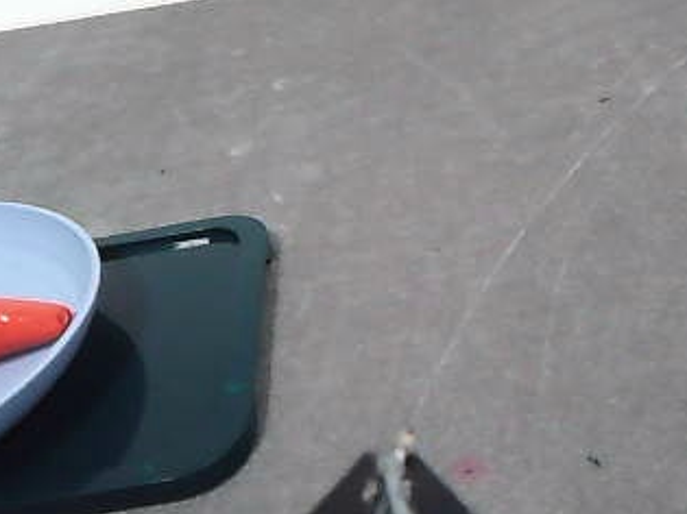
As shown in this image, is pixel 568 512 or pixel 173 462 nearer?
pixel 568 512

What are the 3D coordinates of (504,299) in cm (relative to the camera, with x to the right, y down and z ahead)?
(6.0, 1.6, 36.1)

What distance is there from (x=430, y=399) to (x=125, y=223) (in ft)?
0.671

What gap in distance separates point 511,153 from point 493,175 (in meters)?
0.022

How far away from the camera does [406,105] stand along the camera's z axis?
52.4cm

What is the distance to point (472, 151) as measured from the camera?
1.530 feet

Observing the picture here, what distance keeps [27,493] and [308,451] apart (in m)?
0.088

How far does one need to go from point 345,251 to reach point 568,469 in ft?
0.510

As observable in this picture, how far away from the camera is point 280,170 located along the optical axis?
1.590 ft

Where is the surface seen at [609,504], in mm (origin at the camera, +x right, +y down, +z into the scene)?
(74, 69, 270)

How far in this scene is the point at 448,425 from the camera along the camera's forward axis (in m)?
0.309

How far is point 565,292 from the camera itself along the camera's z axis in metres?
0.358

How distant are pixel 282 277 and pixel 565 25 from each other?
10.98 inches

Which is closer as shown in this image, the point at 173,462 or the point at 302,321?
the point at 173,462

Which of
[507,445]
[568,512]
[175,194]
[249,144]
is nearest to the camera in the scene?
[568,512]

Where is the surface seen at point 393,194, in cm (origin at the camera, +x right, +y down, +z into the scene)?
(2.3, -2.8, 44.4)

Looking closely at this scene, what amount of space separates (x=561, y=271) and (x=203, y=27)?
15.95 inches

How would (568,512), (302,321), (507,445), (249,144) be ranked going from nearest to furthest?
(568,512) → (507,445) → (302,321) → (249,144)

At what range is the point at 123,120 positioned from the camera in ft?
1.889

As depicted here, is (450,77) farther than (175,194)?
Yes

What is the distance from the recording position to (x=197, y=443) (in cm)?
31.7

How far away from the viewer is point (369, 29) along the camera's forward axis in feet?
2.084

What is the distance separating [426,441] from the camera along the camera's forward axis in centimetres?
30.5
